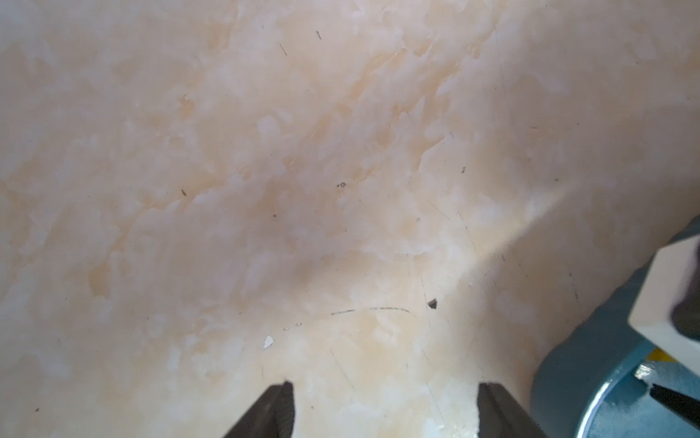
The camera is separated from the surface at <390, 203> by one hundred ninety-three millimetres.
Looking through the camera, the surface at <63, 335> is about two hundred five millimetres away.
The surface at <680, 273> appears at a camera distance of eighty-three millimetres.
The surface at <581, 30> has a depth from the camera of one hundred ninety-two millimetres.
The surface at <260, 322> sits one hundred ninety-three millimetres from the camera.
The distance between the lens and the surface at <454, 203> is one hundred eighty-nine millimetres.
